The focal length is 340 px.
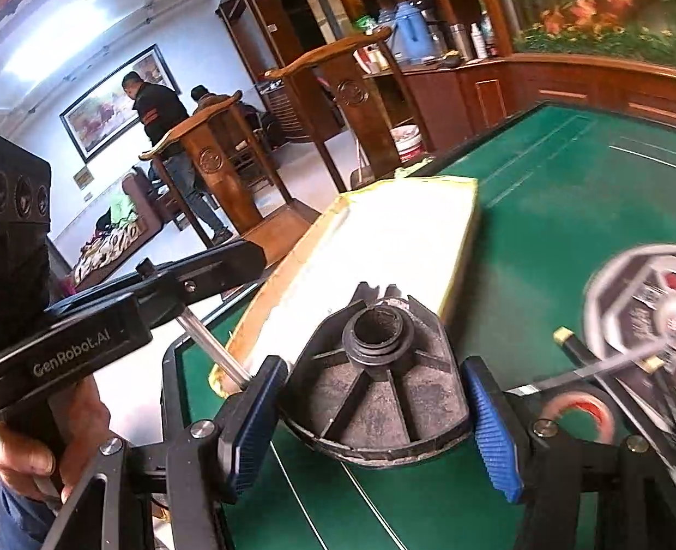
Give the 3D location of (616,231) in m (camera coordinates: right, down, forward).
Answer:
(0.284, -0.046, 0.254)

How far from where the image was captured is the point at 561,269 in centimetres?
25.9

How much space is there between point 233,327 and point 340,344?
0.32 meters

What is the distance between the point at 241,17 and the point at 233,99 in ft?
13.30

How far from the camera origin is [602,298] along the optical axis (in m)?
0.22

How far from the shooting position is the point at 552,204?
12.78 inches

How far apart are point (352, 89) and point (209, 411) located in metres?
1.06

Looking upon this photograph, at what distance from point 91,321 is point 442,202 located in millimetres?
353

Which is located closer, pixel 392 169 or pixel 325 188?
pixel 392 169

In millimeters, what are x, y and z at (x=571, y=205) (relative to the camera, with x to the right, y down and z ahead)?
(264, -80, 310)

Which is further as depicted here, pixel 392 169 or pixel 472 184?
pixel 392 169

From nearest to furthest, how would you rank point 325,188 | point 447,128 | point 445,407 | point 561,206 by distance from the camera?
1. point 445,407
2. point 561,206
3. point 447,128
4. point 325,188

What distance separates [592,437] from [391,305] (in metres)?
0.17

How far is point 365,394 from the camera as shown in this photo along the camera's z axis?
103mm

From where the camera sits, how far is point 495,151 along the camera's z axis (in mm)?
468

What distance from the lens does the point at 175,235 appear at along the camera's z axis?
11.911 ft

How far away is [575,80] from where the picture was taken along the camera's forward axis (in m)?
0.88

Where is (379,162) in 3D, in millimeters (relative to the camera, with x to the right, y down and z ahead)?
(140, -396, 1128)

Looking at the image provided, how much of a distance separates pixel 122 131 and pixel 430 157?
15.355 feet

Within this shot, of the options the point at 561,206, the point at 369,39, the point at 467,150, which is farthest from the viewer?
the point at 369,39

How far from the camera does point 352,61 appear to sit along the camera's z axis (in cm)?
98.0

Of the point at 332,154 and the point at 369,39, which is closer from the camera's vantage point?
the point at 369,39

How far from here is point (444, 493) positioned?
176 millimetres
